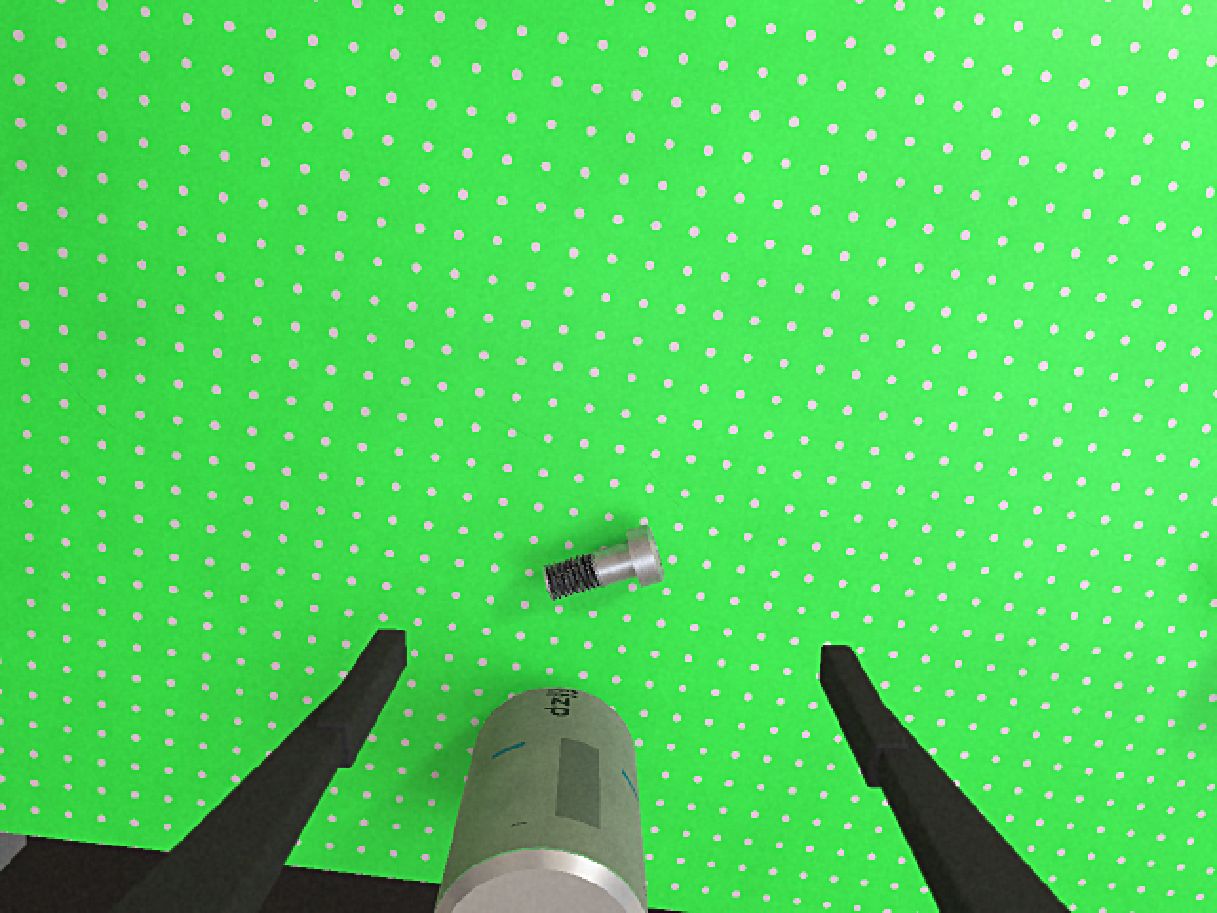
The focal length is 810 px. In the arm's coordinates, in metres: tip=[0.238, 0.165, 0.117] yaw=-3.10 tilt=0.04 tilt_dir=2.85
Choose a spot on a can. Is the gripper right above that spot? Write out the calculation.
Can: at (548, 813)
Where the gripper would land: (603, 428)
Gap right in the picture ≈ -0.017 m
Gap up in the picture ≈ -0.117 m
Picture right, in the arm's axes = (cos(yaw), sin(yaw)) = (cos(-3.10), sin(-3.10)) = (-0.999, -0.042)
Picture up, in the arm's axes = (-sin(yaw), cos(yaw)) = (0.042, -0.999)
Move = gap right × picture right + gap up × picture up = -0.017 × (-0.999, -0.042) + (-0.117) × (0.042, -0.999) = (0.012, 0.118) m
Target = tip + move = (0.238, 0.165) + (0.012, 0.118) = (0.250, 0.283) m
Length of the move = √(0.012² + 0.118²) = 0.119 m
Lined up (within 0.02 m)? 0.119 ≥ 0.02, so no
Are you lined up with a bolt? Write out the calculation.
Bolt: at (607, 565)
Where the gripper would land: (603, 428)
Gap right in the picture ≈ 0.003 m
Gap up in the picture ≈ -0.053 m
Picture right, in the arm's axes = (cos(yaw), sin(yaw)) = (cos(-3.10), sin(-3.10)) = (-0.999, -0.042)
Picture up, in the arm's axes = (-sin(yaw), cos(yaw)) = (0.042, -0.999)
Move = gap right × picture right + gap up × picture up = 0.003 × (-0.999, -0.042) + (-0.053) × (0.042, -0.999) = (-0.005, 0.053) m
Target = tip + move = (0.238, 0.165) + (-0.005, 0.053) = (0.233, 0.218) m
Length of the move = √((-0.005)² + 0.053²) = 0.053 m
Lined up (within 0.02 m)? 0.053 ≥ 0.02, so no
